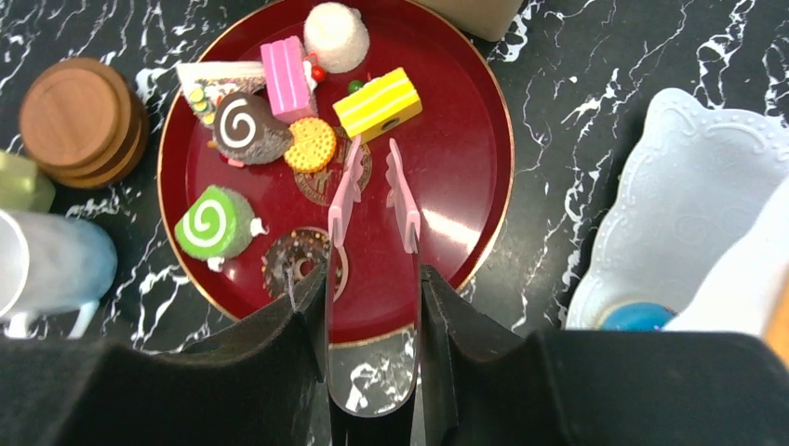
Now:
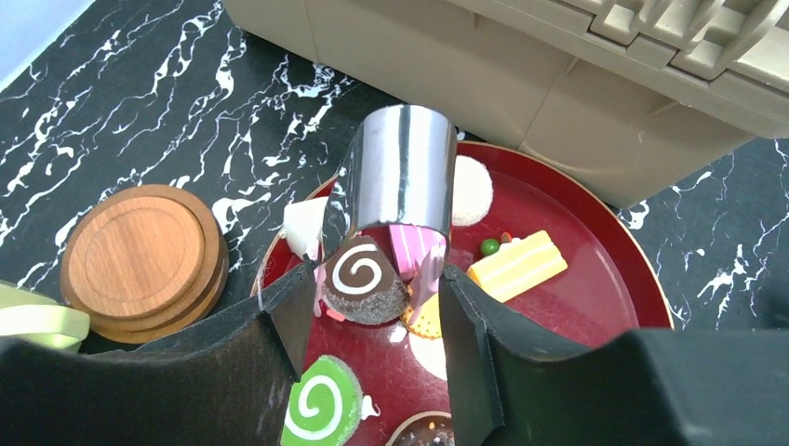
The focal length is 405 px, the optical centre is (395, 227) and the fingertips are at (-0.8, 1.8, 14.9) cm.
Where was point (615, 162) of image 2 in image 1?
out of view
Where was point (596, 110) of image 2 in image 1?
out of view
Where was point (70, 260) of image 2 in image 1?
[22, 126]
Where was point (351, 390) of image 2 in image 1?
[234, 210]
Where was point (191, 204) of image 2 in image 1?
[106, 73]
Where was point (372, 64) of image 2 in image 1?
out of view
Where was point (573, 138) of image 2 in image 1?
out of view
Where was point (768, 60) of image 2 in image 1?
out of view
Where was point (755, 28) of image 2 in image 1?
out of view
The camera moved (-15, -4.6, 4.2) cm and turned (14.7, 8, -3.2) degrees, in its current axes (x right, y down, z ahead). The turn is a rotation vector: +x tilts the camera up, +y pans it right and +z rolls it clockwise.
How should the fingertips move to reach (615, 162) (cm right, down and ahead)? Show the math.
Match in image 1: out of view, so can't triangulate
Depth ~ 28.5 cm
Right of the camera ~ 15.7 cm
Down from the camera ~ -4.6 cm
From the fingertips = (right, down, depth) - fingertips = (15.7, -4.6, 28.5) - (-0.8, 1.8, 14.9) = (16.5, -6.4, 13.6) cm
Between the fingers? no
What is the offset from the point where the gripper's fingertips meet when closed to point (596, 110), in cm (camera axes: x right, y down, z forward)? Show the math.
Match in image 1: out of view, so can't triangulate
Depth ~ 25.2 cm
Right of the camera ~ 12.7 cm
Down from the camera ~ -7.4 cm
From the fingertips = (right, down, depth) - fingertips = (12.7, -7.4, 25.2) - (-0.8, 1.8, 14.9) = (13.5, -9.2, 10.3) cm
Between the fingers? no
